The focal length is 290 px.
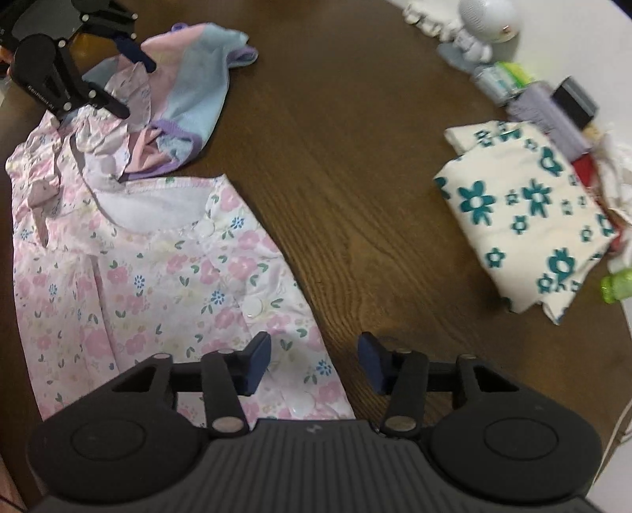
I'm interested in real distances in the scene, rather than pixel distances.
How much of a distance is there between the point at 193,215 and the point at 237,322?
86 mm

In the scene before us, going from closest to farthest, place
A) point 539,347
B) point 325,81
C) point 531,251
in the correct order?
point 531,251 < point 539,347 < point 325,81

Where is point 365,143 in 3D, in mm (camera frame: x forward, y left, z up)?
(237, -42, 108)

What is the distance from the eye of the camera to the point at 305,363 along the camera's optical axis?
17.0 cm

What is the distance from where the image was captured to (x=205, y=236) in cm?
19.5

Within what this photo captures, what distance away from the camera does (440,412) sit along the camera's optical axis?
0.567 feet

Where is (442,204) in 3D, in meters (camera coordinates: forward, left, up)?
(0.224, -0.104, 0.052)

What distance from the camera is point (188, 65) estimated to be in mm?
231

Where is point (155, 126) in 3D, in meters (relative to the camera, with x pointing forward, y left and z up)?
(0.216, 0.146, 0.128)

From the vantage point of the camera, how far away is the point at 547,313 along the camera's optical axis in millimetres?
199

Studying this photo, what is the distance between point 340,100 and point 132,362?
0.929 feet

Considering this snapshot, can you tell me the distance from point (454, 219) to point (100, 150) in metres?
0.334

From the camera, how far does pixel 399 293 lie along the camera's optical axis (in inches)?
7.87

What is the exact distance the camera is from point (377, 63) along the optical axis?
279mm

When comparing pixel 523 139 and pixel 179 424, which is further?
pixel 523 139

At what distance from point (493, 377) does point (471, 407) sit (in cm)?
2.3

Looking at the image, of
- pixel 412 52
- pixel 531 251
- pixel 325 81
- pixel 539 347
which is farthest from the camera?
pixel 412 52

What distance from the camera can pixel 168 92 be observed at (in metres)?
0.227

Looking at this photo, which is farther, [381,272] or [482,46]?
[482,46]

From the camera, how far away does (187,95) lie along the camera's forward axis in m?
0.229

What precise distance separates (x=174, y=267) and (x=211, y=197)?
0.191 ft

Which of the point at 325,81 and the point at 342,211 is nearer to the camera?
the point at 342,211

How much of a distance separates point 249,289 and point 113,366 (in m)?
0.108
